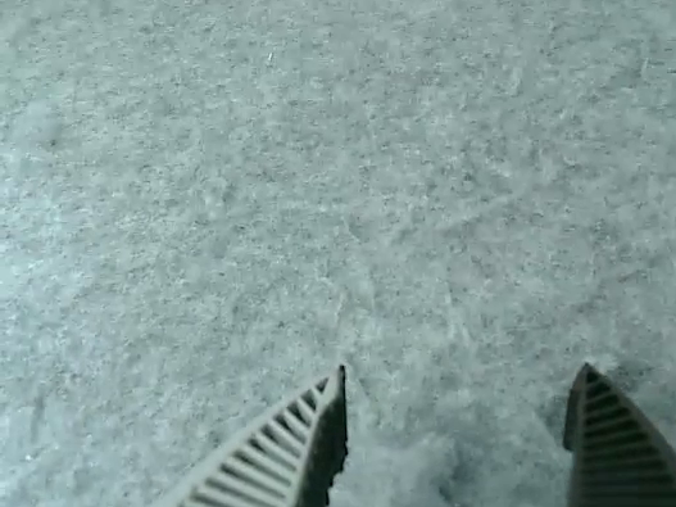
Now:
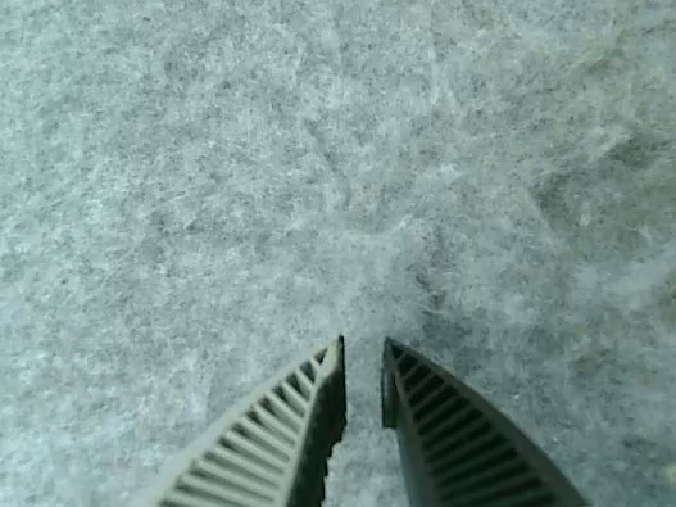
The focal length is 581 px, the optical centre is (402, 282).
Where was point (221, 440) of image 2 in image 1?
on the gripper
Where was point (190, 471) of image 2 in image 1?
on the gripper
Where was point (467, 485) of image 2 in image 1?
on the gripper
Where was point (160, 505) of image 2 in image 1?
on the gripper
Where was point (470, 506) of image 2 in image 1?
on the gripper
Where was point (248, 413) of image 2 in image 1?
on the gripper
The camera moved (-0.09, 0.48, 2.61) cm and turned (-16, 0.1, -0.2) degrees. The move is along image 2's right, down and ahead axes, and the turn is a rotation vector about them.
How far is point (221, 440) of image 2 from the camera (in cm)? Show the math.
In image 1: it moves with the camera, so can't triangulate
Estimated depth ≈ 9.3 cm
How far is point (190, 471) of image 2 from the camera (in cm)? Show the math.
In image 1: it moves with the camera, so can't triangulate
Estimated depth ≈ 8.7 cm
